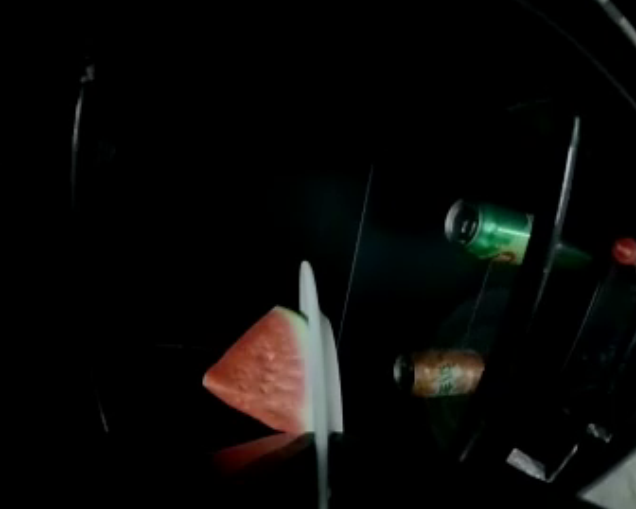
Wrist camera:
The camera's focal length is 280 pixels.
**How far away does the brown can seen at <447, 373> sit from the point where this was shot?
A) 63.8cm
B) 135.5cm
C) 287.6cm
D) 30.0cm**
D) 30.0cm

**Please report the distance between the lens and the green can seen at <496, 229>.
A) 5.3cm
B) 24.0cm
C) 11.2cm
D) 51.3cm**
B) 24.0cm

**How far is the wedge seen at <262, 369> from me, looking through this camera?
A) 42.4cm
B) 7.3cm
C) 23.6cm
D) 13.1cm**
D) 13.1cm

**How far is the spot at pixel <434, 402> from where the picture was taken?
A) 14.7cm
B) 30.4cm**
B) 30.4cm

